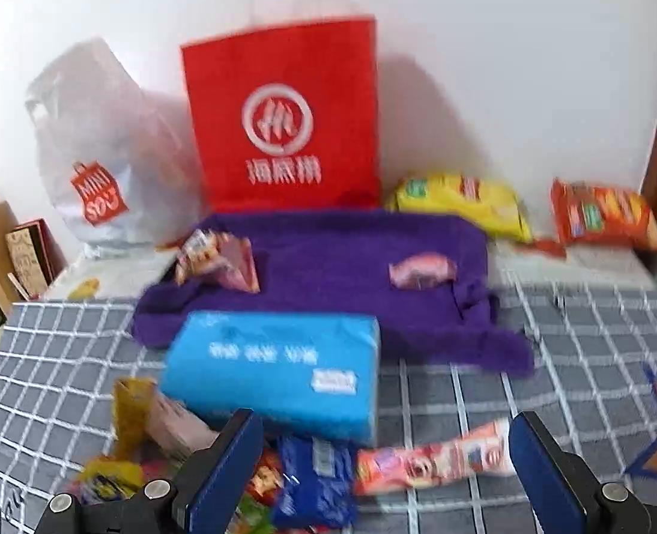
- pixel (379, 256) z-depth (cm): 41.9
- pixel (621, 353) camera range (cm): 26.4
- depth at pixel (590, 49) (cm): 37.1
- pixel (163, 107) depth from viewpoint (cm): 52.3
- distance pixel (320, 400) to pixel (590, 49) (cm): 57.7
